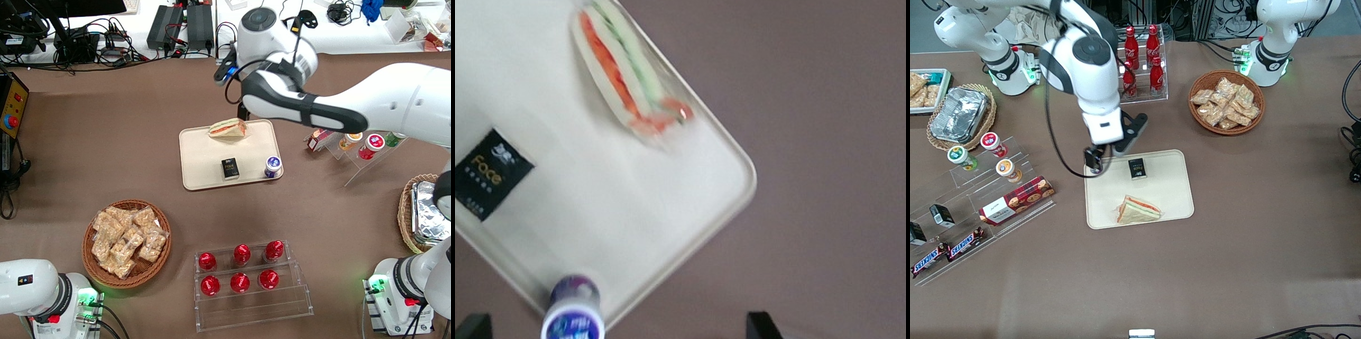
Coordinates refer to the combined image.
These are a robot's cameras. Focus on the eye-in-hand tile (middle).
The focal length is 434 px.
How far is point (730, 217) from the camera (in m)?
0.469
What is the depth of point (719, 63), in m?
0.453
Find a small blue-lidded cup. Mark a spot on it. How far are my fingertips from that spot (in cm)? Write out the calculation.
Where the fingertips would meet: at (623, 316), depth ~ 15.5 cm
Small blue-lidded cup: at (575, 331), depth ~ 37.1 cm
Ahead = object depth - fingertip depth = 37.1 - 15.5 = 21.6 cm
Right of the fingertips ~ -5.5 cm
Down from the fingertips ~ 8.8 cm
Total distance = sqrt(ahead**2 + right**2 + down**2) = sqrt(21.6**2 + (-5.5)**2 + 8.8**2) = 24.0 cm
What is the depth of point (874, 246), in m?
0.500
